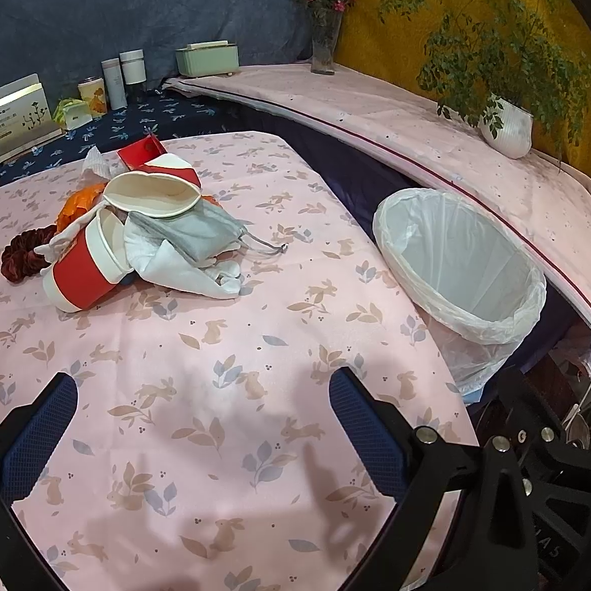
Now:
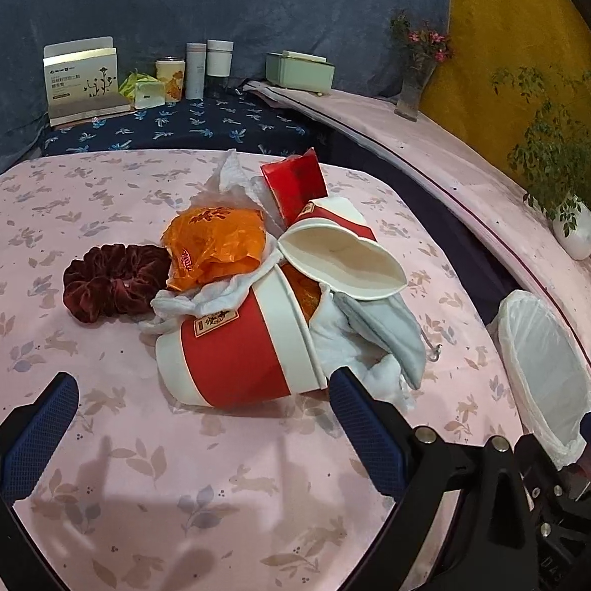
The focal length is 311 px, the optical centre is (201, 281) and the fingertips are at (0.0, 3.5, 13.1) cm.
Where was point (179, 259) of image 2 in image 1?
[57, 225]
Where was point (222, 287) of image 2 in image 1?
[66, 230]
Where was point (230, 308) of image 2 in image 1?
[65, 238]
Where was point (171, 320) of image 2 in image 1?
[51, 261]
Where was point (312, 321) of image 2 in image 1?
[124, 237]
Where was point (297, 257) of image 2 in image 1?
[121, 201]
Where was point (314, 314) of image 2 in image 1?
[125, 232]
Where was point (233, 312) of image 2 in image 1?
[68, 241]
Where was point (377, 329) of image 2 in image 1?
[161, 230]
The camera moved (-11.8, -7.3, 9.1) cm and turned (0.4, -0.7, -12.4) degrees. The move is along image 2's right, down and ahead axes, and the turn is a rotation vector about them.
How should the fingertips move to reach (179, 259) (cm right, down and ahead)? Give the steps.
Same point in image 1: (57, 225)
Lens distortion: too large to triangulate
Depth ≈ 21.5 cm
Right of the camera = (x - centre x) * depth / focal length = (179 - 201) * 21.5 / 311 = -1.5 cm
Down from the camera = (y - centre y) * depth / focal length = (259 - 281) * 21.5 / 311 = -1.5 cm
From the fingertips = (right, down, depth) - fingertips = (-1.5, -1.5, 21.5) - (0.0, 3.5, 13.1) = (-1.5, -5.0, 8.4) cm
Between the fingers? no
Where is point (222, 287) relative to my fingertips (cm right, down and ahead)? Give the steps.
Same point in image 1: (66, 230)
Lens distortion: too large to triangulate
Depth ≈ 17.2 cm
Right of the camera = (x - centre x) * depth / focal length = (222 - 201) * 17.2 / 311 = 1.2 cm
Down from the camera = (y - centre y) * depth / focal length = (287 - 281) * 17.2 / 311 = 0.3 cm
From the fingertips = (right, down, depth) - fingertips = (1.2, 0.3, 17.2) - (0.0, 3.5, 13.1) = (1.2, -3.2, 4.1) cm
Between the fingers? no
